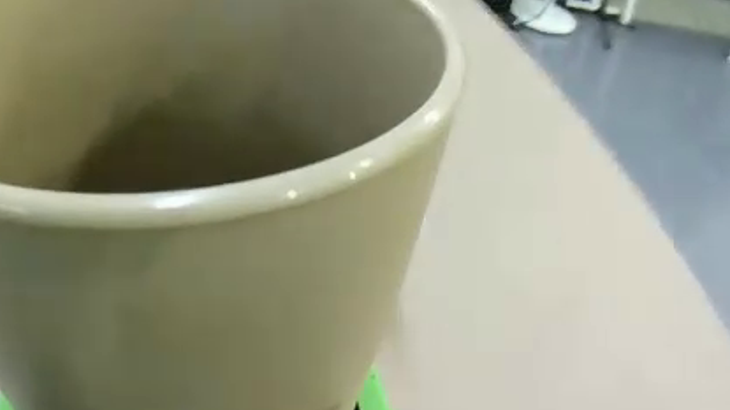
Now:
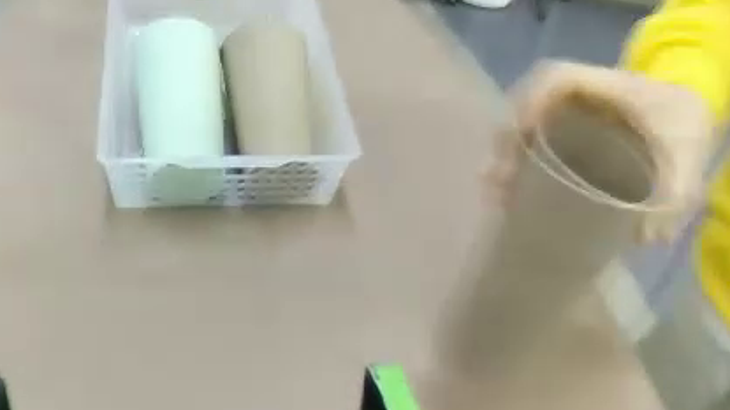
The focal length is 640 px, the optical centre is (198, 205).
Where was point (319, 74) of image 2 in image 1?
hidden
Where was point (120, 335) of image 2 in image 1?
out of view
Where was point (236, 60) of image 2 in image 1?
hidden
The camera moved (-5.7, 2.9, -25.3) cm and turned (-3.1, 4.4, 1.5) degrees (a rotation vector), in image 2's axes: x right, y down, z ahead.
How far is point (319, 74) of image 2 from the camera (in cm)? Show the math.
Match in image 1: hidden, so can't triangulate
Estimated depth ≈ 58.5 cm
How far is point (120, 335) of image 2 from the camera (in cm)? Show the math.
Match in image 1: out of view, so can't triangulate
Estimated depth ≈ 46.0 cm
